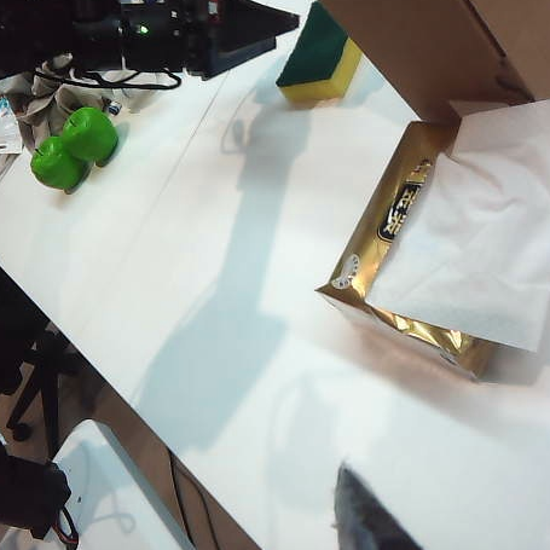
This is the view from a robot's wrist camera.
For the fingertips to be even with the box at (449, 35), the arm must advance 23.5 cm.
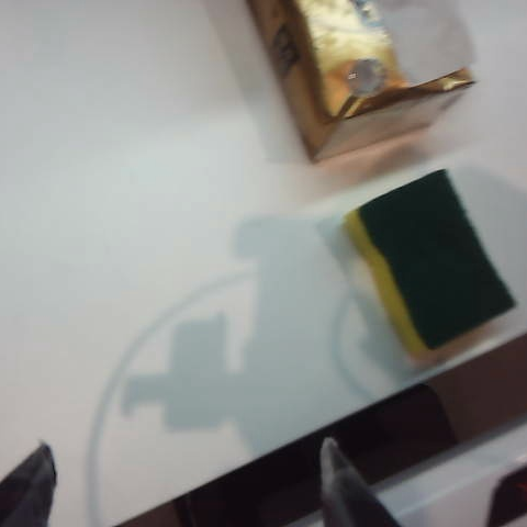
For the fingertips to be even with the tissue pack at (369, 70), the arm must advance 25.1 cm.
